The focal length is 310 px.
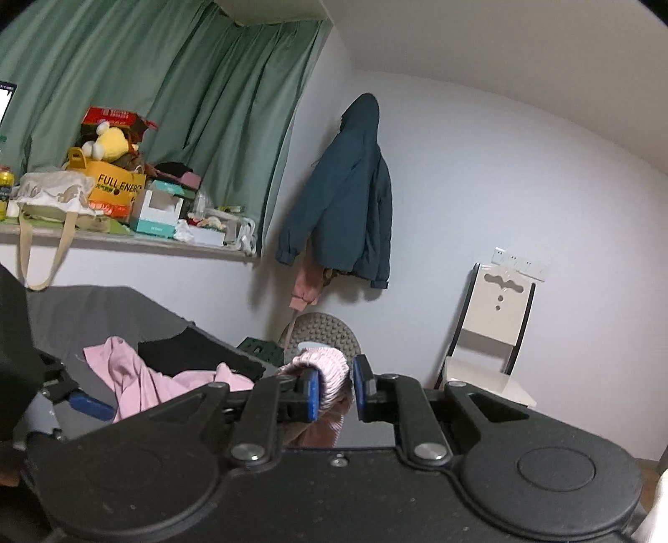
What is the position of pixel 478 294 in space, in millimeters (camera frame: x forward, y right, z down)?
(1471, 702, 21)

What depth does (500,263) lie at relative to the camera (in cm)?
150.4

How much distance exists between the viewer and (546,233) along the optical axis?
1.423 m

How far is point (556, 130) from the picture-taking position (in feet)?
4.431

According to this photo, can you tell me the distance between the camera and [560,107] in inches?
49.49

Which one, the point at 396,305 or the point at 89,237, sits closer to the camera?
the point at 89,237

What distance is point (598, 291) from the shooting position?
132.6 centimetres

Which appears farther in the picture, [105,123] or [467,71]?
[467,71]

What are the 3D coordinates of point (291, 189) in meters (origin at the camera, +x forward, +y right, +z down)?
(1.513, -0.239, -0.506)

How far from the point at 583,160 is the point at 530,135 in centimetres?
37.9

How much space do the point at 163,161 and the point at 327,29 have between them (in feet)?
3.719

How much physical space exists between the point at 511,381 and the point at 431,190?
106.7 centimetres

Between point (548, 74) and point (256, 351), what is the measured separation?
203.7cm

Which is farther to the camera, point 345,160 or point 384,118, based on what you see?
point 384,118

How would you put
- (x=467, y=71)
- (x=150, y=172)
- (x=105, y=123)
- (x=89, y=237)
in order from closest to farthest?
(x=89, y=237)
(x=105, y=123)
(x=150, y=172)
(x=467, y=71)

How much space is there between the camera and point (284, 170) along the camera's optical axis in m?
1.405

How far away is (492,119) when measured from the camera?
57.74 inches

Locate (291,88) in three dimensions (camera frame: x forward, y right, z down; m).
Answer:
(1.276, -0.229, -0.973)

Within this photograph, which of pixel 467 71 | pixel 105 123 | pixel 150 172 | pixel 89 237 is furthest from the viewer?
pixel 467 71

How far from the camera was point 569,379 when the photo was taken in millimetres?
1373

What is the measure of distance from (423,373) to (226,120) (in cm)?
172.3

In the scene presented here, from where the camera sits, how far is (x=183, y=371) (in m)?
0.442

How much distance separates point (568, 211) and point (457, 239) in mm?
708
